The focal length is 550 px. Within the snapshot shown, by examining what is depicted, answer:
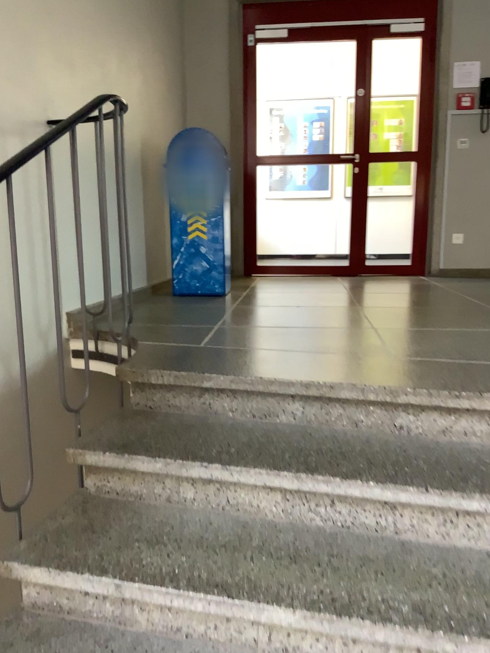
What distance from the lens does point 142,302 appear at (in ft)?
10.9

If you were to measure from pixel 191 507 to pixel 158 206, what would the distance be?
2595 mm

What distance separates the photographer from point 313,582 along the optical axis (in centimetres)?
126

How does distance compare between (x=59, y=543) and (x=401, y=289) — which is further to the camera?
(x=401, y=289)

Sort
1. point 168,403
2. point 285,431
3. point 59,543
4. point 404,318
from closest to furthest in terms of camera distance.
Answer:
point 59,543, point 285,431, point 168,403, point 404,318

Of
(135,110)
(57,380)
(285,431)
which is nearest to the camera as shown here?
(285,431)

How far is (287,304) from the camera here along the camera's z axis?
124 inches

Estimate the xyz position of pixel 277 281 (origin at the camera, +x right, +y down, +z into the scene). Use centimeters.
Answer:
(25, -34, 428)

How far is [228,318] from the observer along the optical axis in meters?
2.79

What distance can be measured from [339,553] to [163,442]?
1.95 feet

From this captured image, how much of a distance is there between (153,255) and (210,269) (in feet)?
1.35

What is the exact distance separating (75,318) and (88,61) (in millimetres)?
1290

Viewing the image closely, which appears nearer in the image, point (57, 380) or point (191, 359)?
point (191, 359)

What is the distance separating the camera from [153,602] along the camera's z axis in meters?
1.30

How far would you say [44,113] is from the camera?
231 cm

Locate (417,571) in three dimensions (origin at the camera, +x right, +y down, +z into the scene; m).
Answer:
(0.40, 0.57, 1.30)

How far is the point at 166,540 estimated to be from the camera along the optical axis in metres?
1.43

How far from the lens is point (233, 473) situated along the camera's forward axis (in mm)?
1508

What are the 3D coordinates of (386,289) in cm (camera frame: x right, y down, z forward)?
(95, -25, 374)

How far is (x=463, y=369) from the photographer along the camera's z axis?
1809 mm

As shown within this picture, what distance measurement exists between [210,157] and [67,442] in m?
2.04

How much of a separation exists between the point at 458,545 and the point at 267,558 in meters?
0.47

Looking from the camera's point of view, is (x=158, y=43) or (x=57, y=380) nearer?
(x=57, y=380)
